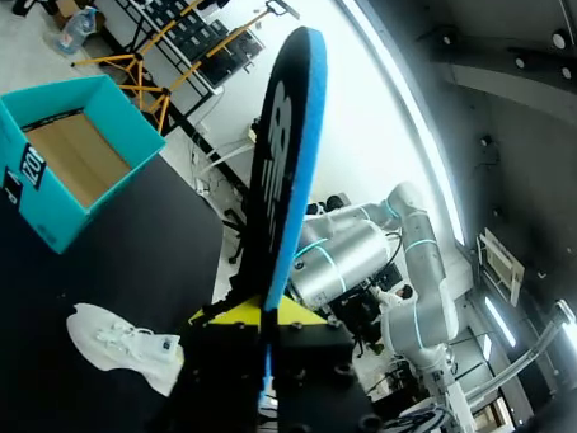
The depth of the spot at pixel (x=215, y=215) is 104.0 centimetres.
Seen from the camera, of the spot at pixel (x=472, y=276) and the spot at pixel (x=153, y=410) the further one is the spot at pixel (x=472, y=276).
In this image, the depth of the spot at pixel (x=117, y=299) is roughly 45.1 centimetres.
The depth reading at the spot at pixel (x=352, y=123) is 332.0 centimetres.
